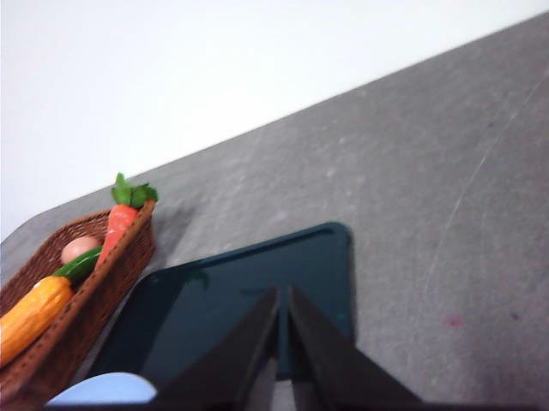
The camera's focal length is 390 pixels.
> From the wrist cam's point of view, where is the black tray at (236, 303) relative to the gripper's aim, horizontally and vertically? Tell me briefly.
Approximately 4.3 cm to the left and 14.6 cm down.
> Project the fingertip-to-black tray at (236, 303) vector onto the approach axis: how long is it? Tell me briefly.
About 20.0 cm along the axis.
